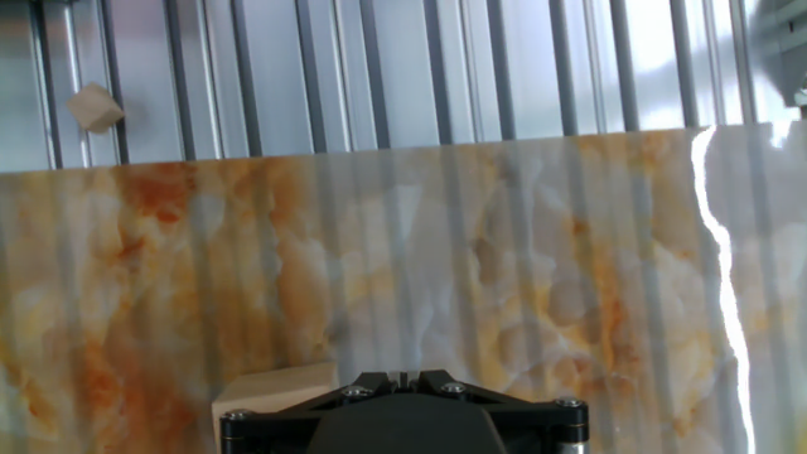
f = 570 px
camera depth of the block at (93, 107) = 33.2 centimeters
grip width for the block at (93, 107) = 2.4 centimeters
